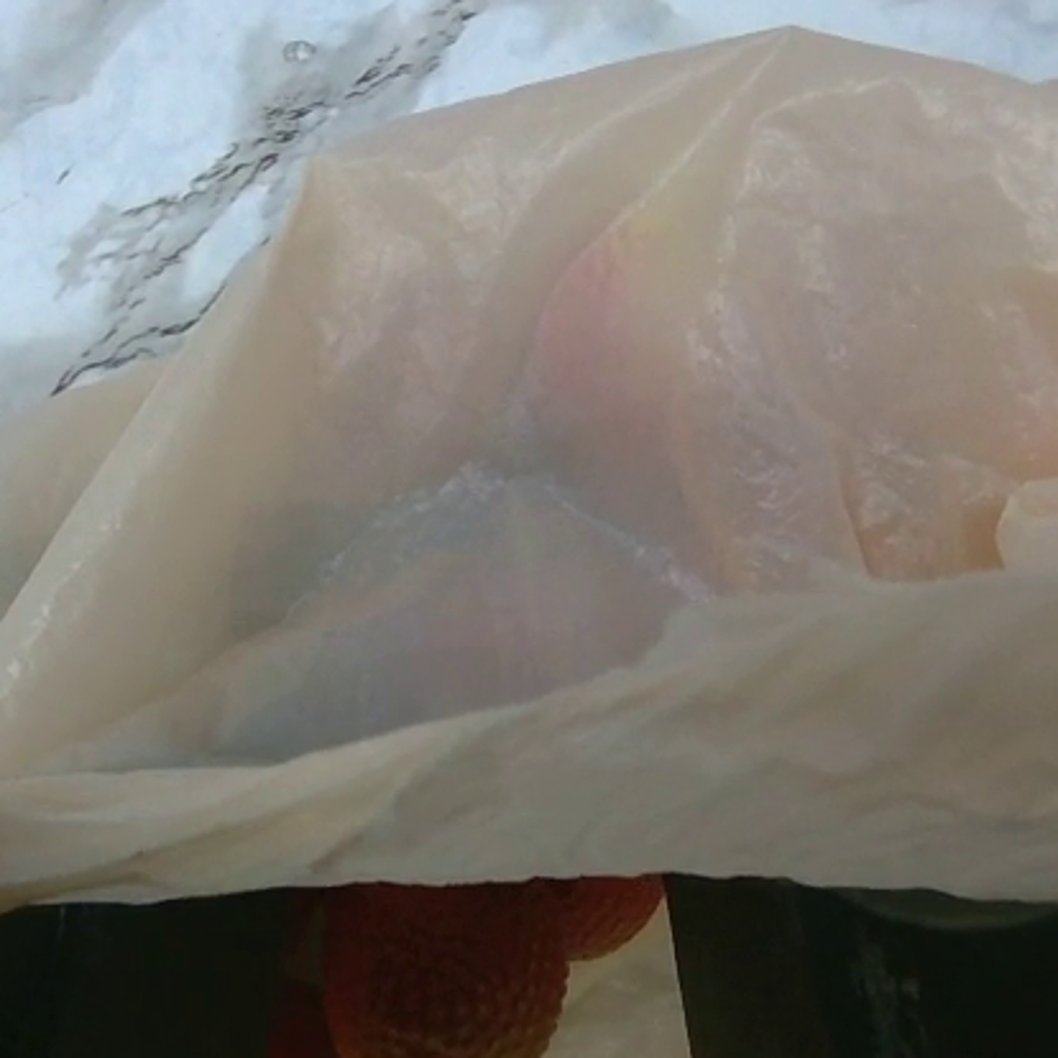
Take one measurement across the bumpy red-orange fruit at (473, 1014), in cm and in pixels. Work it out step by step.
True size ≈ 2.9 cm
Edges: (326, 1016), (561, 1013)
Apparent size = √((561 - 326)² + (1016 - 1013)²) = 235 px
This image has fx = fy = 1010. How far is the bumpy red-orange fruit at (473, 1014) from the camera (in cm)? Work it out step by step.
Distance from the camera = focal length × true size / apparent size = 1010 × 2.9 / 235 = 12.5 cm
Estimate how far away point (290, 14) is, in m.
0.223
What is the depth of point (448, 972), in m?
0.117
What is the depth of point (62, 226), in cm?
22.4
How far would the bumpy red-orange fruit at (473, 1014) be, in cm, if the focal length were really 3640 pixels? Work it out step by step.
Distance from the camera = focal length × true size / apparent size = 3640 × 2.9 / 235 = 44.9 cm
